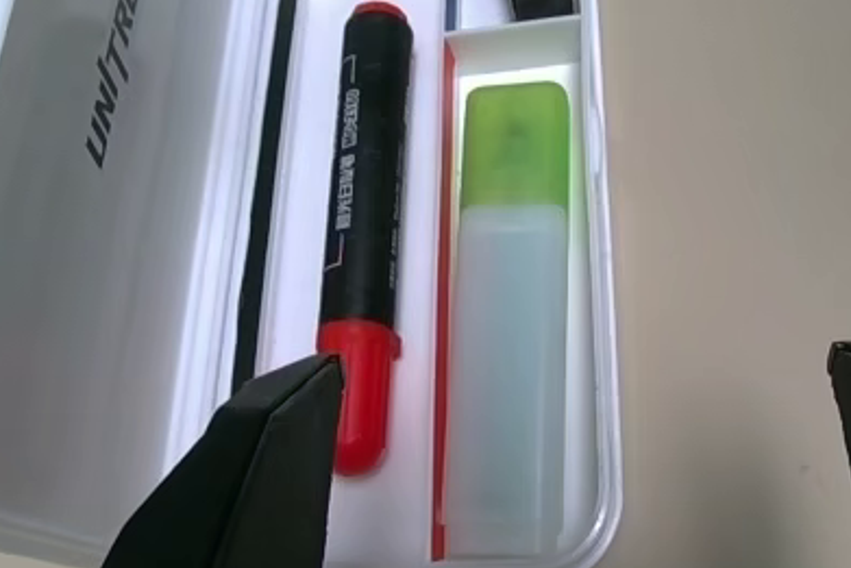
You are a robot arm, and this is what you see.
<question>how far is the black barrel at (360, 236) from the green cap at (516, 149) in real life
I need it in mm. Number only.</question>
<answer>45</answer>
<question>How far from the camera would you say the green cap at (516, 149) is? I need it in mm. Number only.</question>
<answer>215</answer>
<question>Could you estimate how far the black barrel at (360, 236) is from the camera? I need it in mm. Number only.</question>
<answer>205</answer>
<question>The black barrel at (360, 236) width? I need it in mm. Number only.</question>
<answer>17</answer>
